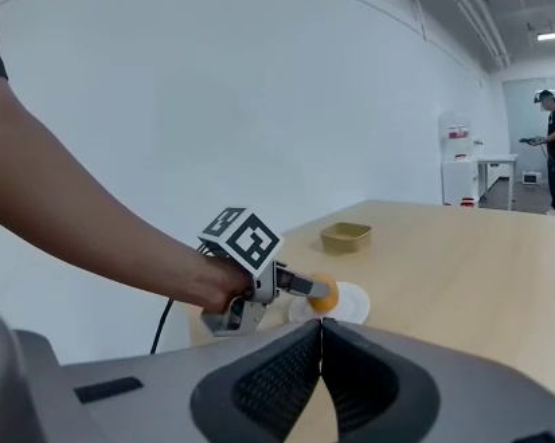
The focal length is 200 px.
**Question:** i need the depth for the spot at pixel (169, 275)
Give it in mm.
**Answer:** 206 millimeters

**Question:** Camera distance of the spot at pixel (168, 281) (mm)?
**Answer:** 206 millimeters

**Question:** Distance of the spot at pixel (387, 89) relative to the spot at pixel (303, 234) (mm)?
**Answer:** 1103 millimeters

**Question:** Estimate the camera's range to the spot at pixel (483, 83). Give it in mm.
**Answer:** 1910 millimeters

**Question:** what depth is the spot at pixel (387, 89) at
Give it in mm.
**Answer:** 1030 millimeters

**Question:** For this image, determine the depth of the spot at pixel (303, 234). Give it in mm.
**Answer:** 795 millimeters

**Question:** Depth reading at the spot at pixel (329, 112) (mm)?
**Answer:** 893 millimeters

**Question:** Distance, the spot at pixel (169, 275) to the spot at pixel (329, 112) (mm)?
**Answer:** 973 millimeters

